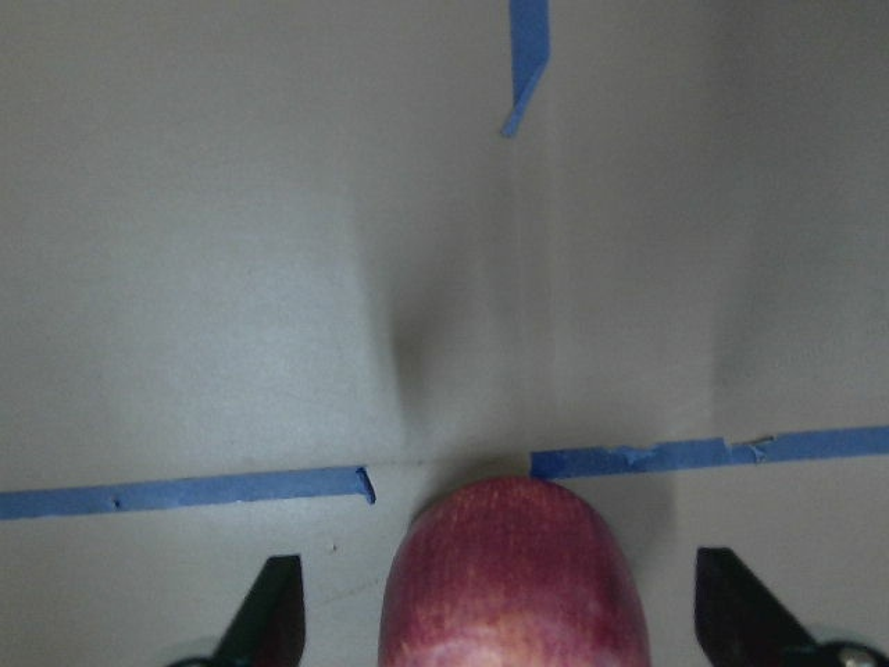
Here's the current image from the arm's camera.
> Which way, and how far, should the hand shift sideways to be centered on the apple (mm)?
Right: 3mm.
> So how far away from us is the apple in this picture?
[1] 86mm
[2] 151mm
2
